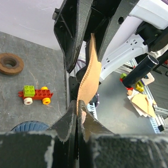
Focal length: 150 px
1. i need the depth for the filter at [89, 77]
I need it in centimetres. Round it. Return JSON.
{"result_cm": 16}
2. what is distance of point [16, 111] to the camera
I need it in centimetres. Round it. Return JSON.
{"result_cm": 47}
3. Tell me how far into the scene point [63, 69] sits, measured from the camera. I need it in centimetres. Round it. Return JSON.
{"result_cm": 71}
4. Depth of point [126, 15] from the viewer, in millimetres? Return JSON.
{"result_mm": 187}
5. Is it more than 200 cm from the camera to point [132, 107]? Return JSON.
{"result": false}
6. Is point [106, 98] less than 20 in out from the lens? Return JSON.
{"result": false}
